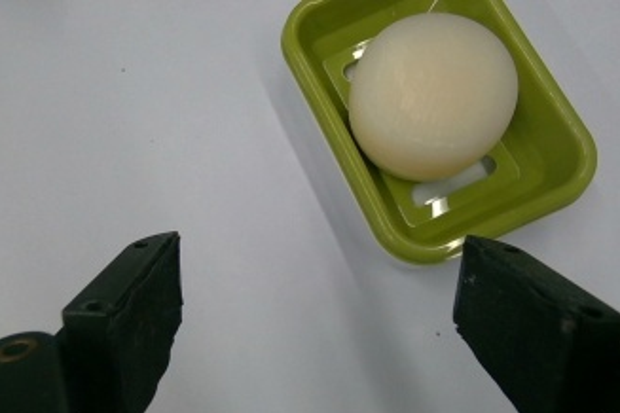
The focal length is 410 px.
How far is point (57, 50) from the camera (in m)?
0.227
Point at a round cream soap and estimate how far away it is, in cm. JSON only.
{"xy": [431, 97], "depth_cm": 15.6}
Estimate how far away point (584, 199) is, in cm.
18.9
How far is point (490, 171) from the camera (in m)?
0.187
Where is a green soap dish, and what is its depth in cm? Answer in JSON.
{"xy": [556, 143], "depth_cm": 16.8}
